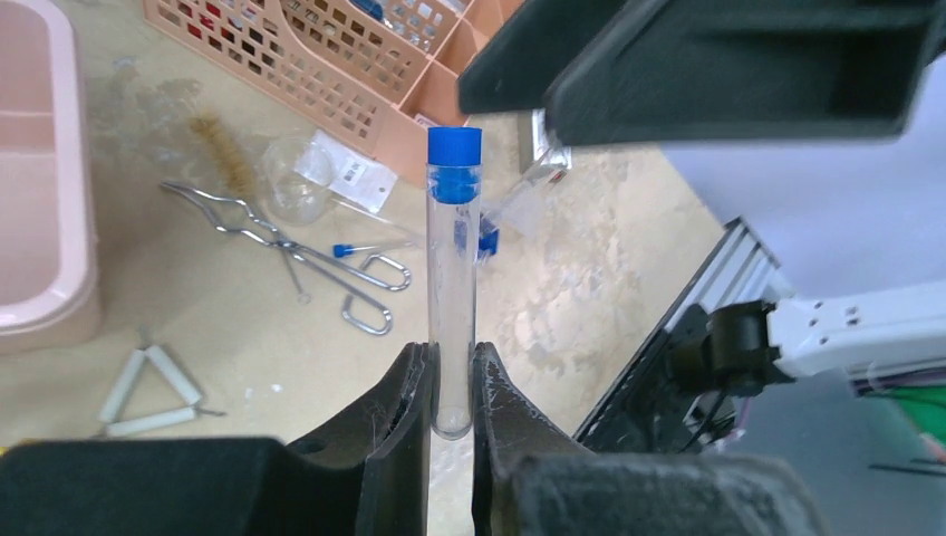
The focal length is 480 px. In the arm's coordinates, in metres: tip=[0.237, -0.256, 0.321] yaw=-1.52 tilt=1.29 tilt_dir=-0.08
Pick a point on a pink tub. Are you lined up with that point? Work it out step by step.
Pink tub: pixel (50, 313)
Spot straight below the gripper: (326, 441)
Gap right in the picture ≈ -0.160 m
Gap up in the picture ≈ 0.043 m
Picture right, in the arm's axes = (cos(yaw), sin(yaw)) = (cos(-1.52), sin(-1.52)) = (0.051, -0.999)
Picture up, in the arm's axes = (-sin(yaw), cos(yaw)) = (0.999, 0.051)
Move = gap right × picture right + gap up × picture up = -0.160 × (0.051, -0.999) + 0.043 × (0.999, 0.051) = (0.035, 0.162) m
Target = tip + move = (0.237, -0.256) + (0.035, 0.162) = (0.272, -0.094) m
Length of the move = √(0.035² + 0.162²) = 0.166 m
Lined up (within 0.02 m)? 0.166 ≥ 0.02, so no
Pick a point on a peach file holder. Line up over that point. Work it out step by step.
Peach file holder: pixel (290, 41)
Spot straight below the gripper: (326, 441)
Gap right in the picture ≈ -0.086 m
Gap up in the picture ≈ 0.325 m
Picture right, in the arm's axes = (cos(yaw), sin(yaw)) = (cos(-1.52), sin(-1.52)) = (0.051, -0.999)
Picture up, in the arm's axes = (-sin(yaw), cos(yaw)) = (0.999, 0.051)
Move = gap right × picture right + gap up × picture up = -0.086 × (0.051, -0.999) + 0.325 × (0.999, 0.051) = (0.320, 0.102) m
Target = tip + move = (0.237, -0.256) + (0.320, 0.102) = (0.557, -0.154) m
Length of the move = √(0.320² + 0.102²) = 0.336 m
Lined up before moving (within 0.02 m)? 0.336 ≥ 0.02, so no
